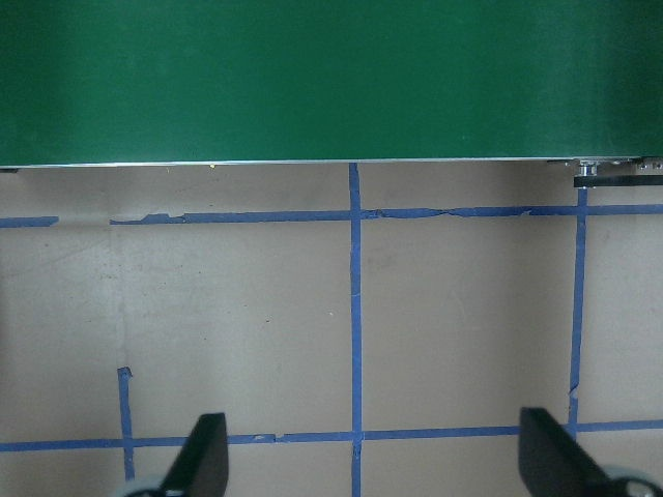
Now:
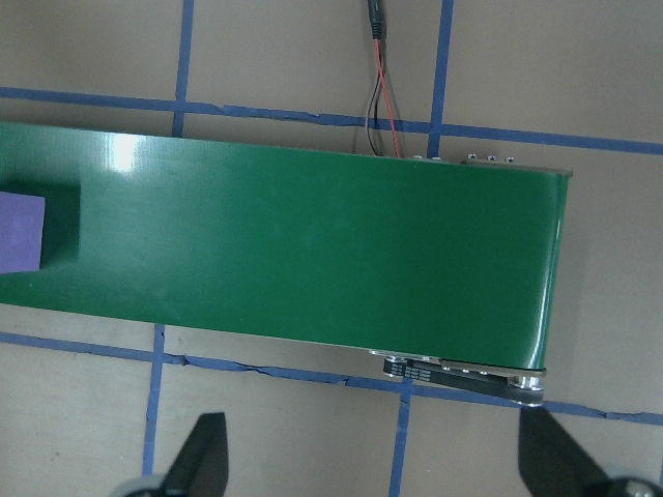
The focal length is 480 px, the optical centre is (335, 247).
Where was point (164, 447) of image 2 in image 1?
[370, 297]
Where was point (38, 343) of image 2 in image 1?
[238, 217]
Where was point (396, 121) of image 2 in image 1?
out of view
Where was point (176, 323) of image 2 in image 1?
[413, 155]
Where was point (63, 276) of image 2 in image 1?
[301, 126]
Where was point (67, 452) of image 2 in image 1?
[277, 318]
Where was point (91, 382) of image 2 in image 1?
[294, 247]
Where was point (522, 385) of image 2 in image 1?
out of view
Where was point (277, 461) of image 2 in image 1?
[474, 292]
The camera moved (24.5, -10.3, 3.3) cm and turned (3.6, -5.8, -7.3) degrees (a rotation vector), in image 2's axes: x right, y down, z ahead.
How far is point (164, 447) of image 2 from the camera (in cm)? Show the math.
In image 1: (370, 297)
Lens distortion: small
Corrected for the turn = (370, 297) rotated by (-3.6, 5.8, 7.3) degrees = (411, 336)
Shift in x = 411 − 164 = 247 px
Pixels from centre = 411 − 335 = 76 px
Depth = (focal length × move right − pixels from centre × move ahead) ÷ shift = (480 × 24.5 − 76 × 3.3) ÷ 247 = (11760 − 250.8) ÷ 247 = 11509.2 ÷ 247 = 46.6 cm
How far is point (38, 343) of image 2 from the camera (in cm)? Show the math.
In image 1: (238, 217)
Lens distortion: small
Corrected for the turn = (238, 217) rotated by (-3.6, 5.8, 7.3) degrees = (290, 239)
Shift in x = 290 − 38 = 252 px
Pixels from centre = 290 − 335 = -45 px
Depth = (focal length × move right − pixels from centre × move ahead) ÷ shift = (480 × 24.5 − (-45) × 3.3) ÷ 252 = (11760 − (-148.5)) ÷ 252 = 11908.5 ÷ 252 = 47.3 cm
